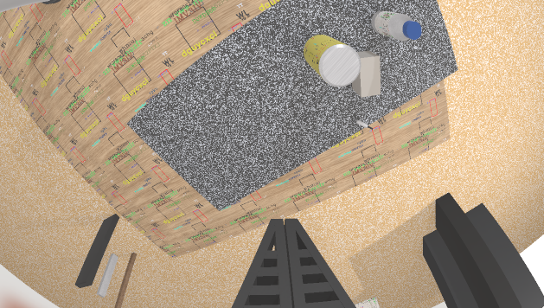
Checking: how far is the block at <367, 75> from my camera right now (cm)? 43.8 cm.
Checking: how far is the bottle at <396, 25> from my camera right now (cm)? 35.2 cm.
Checking: how far is point <326, 197> from my camera right now (cm)? 66.0 cm.
